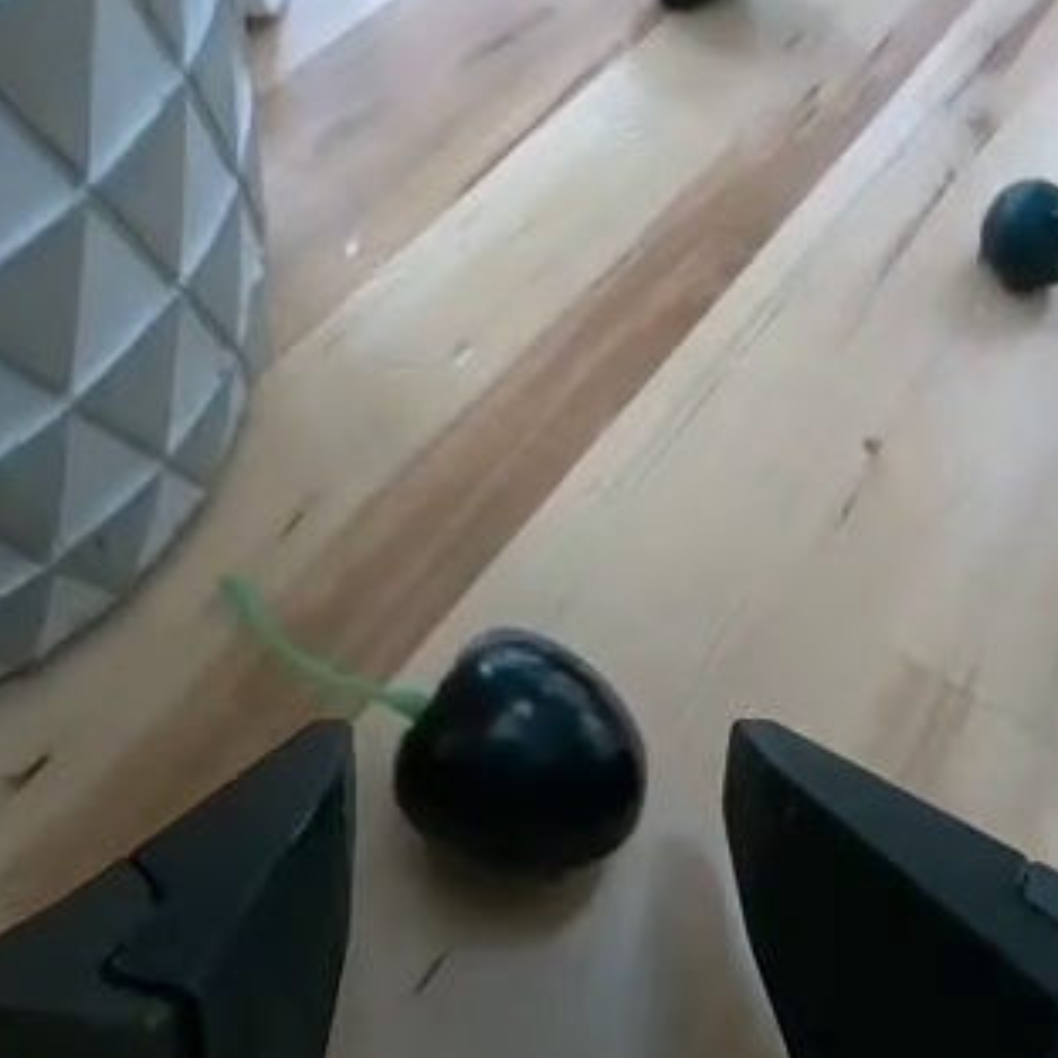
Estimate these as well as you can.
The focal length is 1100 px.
Give me the range from the camera to the glossy dark berry seen at 517,761. Measure in cm. Roughly is fine. Say it as you would aloud.

Eleven centimetres

To grasp the glossy dark berry seen at 517,761, what opening width is needed in cm? Roughly is fine. Say it as you would aloud.

Two centimetres

